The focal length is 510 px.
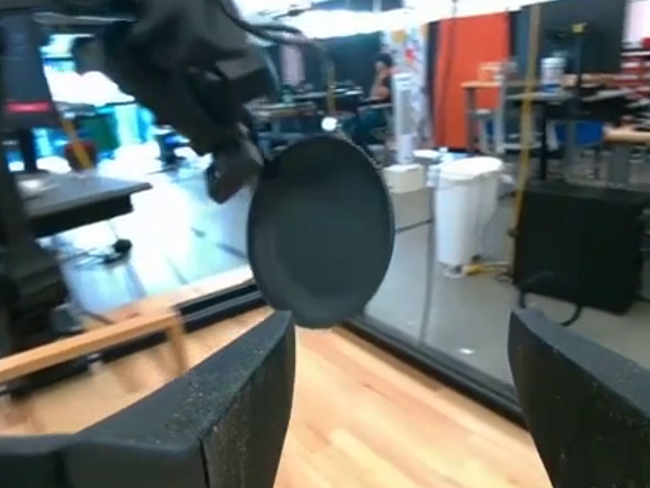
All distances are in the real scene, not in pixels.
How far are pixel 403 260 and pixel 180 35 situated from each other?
9.880 feet

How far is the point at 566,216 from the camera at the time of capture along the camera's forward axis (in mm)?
2386

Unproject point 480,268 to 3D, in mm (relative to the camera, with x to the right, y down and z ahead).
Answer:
(945, 147, 3023)

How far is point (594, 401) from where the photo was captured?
2.85 inches

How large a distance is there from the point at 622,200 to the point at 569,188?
0.951 ft

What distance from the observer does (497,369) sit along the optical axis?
2.04 meters

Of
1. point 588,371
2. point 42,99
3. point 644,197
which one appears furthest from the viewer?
point 644,197

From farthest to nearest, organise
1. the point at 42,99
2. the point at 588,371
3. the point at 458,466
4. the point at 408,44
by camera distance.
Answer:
the point at 408,44, the point at 42,99, the point at 458,466, the point at 588,371

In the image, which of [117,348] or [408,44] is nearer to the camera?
[117,348]

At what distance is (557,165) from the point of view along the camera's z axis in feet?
11.12

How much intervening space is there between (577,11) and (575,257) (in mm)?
1379

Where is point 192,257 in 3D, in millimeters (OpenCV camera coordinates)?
(-940, 95, 3723)

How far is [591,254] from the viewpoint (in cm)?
236.4

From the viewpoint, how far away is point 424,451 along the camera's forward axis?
502 millimetres

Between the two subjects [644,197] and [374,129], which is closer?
[644,197]

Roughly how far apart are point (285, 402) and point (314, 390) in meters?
0.54

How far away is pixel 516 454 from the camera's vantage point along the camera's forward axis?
48.4 cm

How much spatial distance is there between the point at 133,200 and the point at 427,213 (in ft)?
10.93

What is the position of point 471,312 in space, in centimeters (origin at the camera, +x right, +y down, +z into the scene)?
(75.4, 35.0, 257.0)

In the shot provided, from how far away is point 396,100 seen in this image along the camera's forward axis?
5012 mm

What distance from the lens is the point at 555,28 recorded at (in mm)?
2750

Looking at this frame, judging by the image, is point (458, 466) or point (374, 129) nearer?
point (458, 466)

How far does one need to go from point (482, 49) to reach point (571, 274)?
2819mm
